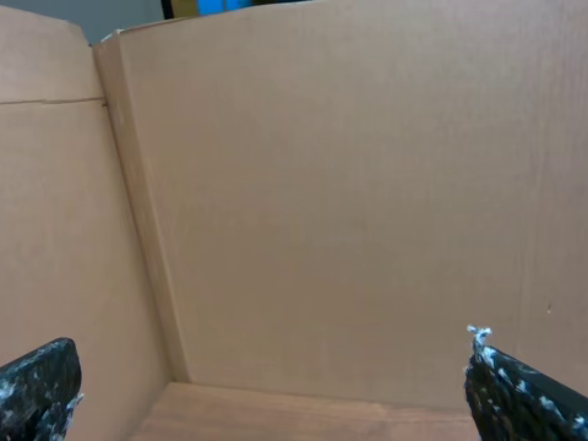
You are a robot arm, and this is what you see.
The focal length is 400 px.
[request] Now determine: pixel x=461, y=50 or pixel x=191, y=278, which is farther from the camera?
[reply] Pixel x=191, y=278 is deeper.
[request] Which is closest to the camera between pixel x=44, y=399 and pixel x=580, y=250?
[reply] Going with pixel x=44, y=399.
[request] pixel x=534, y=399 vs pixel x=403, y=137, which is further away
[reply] Pixel x=403, y=137.
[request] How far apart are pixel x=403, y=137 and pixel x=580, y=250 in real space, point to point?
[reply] approx 32.0 centimeters
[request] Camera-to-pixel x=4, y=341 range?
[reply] It's roughly 54.6 centimeters from the lens.
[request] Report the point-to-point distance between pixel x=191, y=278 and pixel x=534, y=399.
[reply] Roughly 81.5 centimeters in a straight line.
